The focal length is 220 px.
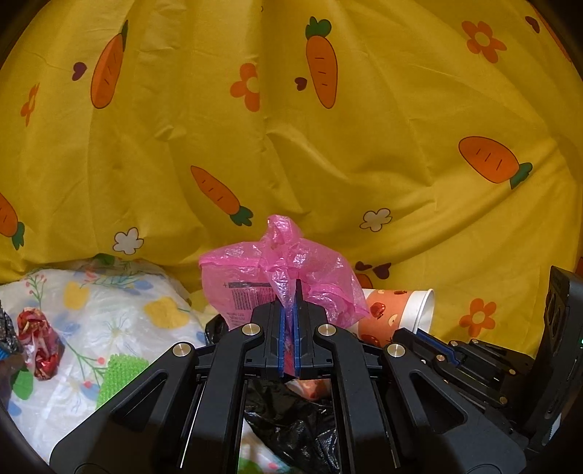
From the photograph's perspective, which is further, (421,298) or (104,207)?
(104,207)

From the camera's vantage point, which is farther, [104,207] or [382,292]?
[104,207]

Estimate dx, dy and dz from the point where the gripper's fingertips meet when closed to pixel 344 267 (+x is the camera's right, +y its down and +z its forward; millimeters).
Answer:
(40, -10, 24)

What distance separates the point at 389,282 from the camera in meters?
0.436

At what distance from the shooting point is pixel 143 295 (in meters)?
0.317

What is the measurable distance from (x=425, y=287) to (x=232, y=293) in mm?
403

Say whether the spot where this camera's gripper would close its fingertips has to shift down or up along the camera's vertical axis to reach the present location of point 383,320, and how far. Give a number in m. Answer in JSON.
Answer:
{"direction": "down", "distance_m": 0.041}

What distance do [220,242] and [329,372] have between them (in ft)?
1.574

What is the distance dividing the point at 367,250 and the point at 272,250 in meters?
0.340

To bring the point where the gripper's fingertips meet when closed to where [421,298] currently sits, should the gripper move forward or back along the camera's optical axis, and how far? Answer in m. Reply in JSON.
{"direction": "forward", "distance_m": 0.026}

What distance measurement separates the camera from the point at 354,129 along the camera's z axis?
1.099ft

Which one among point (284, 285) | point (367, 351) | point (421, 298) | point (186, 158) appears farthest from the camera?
point (186, 158)

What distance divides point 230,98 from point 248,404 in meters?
0.430

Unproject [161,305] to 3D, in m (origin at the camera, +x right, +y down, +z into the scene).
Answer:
(-0.214, 0.123, 0.315)

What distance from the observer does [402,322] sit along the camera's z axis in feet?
0.504

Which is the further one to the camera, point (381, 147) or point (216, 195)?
point (216, 195)

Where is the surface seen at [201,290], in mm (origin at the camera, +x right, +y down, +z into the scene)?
(-229, 152, 537)

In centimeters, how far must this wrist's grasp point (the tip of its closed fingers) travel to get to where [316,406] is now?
14.6

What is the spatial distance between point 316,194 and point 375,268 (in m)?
0.206

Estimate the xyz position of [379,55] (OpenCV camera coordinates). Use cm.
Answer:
(14.9, -28.9, 25.5)

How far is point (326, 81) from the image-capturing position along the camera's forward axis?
314mm

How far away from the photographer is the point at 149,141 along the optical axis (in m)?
0.351

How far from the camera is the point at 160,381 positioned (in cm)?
5.2

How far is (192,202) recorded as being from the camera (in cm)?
45.6

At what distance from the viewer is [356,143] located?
0.344 metres

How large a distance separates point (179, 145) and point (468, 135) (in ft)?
1.761

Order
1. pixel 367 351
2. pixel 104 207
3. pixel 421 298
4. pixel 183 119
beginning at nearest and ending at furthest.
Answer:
pixel 367 351 < pixel 421 298 < pixel 104 207 < pixel 183 119
